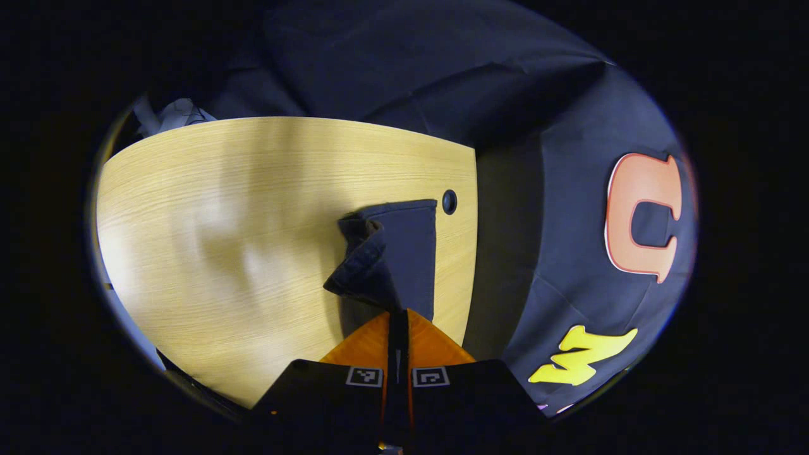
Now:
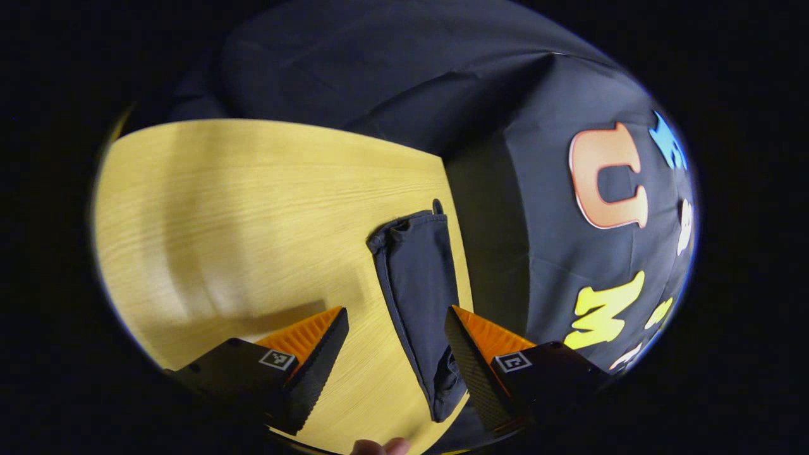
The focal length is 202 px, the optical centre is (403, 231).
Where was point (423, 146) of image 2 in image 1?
[458, 134]
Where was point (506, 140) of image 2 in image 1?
[542, 144]
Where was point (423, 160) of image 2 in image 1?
[449, 150]
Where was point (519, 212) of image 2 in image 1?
[536, 224]
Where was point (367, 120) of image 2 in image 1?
[410, 101]
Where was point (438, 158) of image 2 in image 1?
[471, 149]
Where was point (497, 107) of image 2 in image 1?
[540, 107]
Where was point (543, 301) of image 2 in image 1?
[533, 323]
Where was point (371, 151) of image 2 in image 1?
[384, 139]
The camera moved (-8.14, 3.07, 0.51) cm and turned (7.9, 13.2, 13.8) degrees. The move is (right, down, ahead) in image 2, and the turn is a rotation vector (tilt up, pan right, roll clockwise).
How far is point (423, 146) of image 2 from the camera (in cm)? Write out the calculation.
In image 1: (458, 134)
Lens distortion: too large to triangulate
Depth ≈ 52.3 cm
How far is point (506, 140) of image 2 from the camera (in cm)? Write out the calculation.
In image 1: (542, 144)
Lens distortion: too large to triangulate
Depth ≈ 37.1 cm
